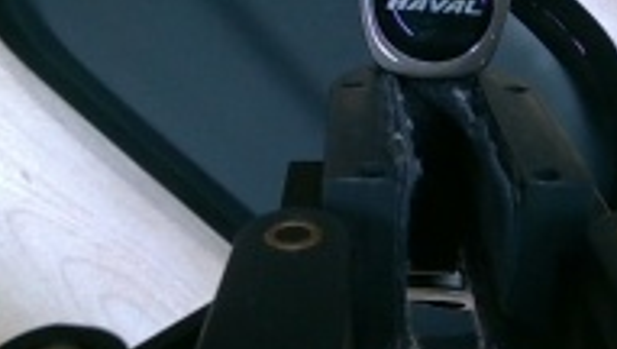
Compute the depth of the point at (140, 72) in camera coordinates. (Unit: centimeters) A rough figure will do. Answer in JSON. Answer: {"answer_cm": 29}
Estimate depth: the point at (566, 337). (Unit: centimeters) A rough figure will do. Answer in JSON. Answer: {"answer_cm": 8}
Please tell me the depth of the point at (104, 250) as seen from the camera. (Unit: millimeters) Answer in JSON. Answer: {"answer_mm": 296}
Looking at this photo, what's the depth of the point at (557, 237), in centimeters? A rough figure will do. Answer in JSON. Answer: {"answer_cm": 8}
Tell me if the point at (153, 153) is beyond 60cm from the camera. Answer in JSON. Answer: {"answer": false}
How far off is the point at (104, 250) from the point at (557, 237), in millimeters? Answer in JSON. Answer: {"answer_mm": 246}
